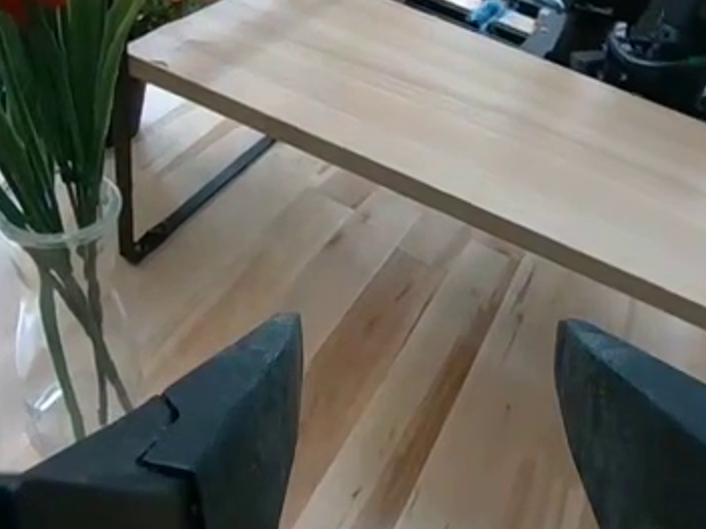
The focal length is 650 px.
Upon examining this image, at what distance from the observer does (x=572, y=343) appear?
99mm

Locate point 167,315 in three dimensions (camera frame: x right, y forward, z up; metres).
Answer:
(-0.112, 0.402, -0.031)

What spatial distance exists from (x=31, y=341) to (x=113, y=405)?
0.055 m

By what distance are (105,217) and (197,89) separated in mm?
96

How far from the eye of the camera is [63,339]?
285 millimetres

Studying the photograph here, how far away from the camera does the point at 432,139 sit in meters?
0.332

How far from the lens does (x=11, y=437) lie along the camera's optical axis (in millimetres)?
329

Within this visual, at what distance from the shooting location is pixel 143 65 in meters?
0.329

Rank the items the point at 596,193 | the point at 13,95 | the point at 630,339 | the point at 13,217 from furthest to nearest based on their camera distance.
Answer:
1. the point at 630,339
2. the point at 596,193
3. the point at 13,217
4. the point at 13,95

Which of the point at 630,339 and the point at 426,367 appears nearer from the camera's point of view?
the point at 426,367

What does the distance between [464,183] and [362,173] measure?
49mm

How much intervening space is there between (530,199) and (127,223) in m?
0.248

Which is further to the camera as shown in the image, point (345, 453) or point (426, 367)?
point (426, 367)

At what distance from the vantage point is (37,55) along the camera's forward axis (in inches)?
8.33

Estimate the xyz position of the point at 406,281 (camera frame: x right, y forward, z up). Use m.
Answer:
(0.038, 0.464, -0.012)

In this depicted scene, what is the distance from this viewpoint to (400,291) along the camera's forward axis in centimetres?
45.6

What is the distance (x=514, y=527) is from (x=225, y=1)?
34.8 cm

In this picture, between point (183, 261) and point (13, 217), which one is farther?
point (183, 261)

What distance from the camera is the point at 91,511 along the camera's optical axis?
0.144 feet

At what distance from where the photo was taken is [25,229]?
244 mm

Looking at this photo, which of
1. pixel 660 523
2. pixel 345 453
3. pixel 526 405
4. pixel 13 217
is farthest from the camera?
pixel 526 405

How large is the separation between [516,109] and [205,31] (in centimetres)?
18.4

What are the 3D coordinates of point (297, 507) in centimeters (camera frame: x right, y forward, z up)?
(-2.7, 32.9, -12.1)
